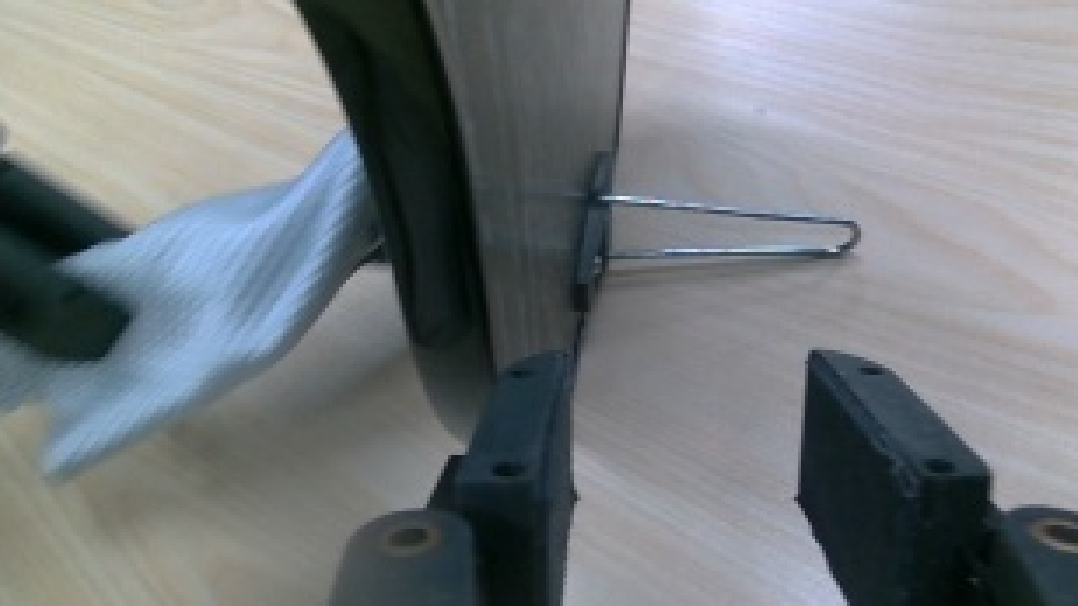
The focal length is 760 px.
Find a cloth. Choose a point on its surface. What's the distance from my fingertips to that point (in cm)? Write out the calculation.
Where the fingertips would meet: at (681, 411), depth ≈ 11.2 cm
Cloth: at (229, 274), depth ≈ 16.2 cm
Forward = object depth − fingertip depth = 16.2 − 11.2 = 5.0 cm
Right of the fingertips ≈ -9.3 cm
Down from the fingertips ≈ -2.6 cm
Straight-line distance = √(forward² + right² + down²) = √(5.0² + (-9.3)² + (-2.6)²) = 10.9 cm
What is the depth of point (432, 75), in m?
0.07
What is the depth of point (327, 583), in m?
0.18
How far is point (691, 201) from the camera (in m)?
0.24
